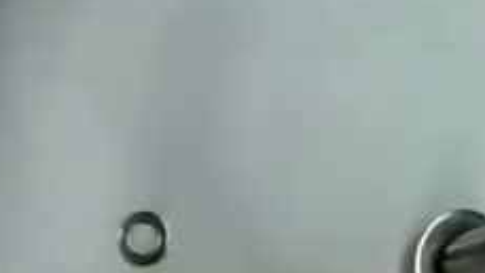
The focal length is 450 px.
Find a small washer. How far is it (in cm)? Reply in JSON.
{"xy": [138, 221], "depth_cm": 15.3}
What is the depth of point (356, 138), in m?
0.160
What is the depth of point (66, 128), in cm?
16.1
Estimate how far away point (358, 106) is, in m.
0.163
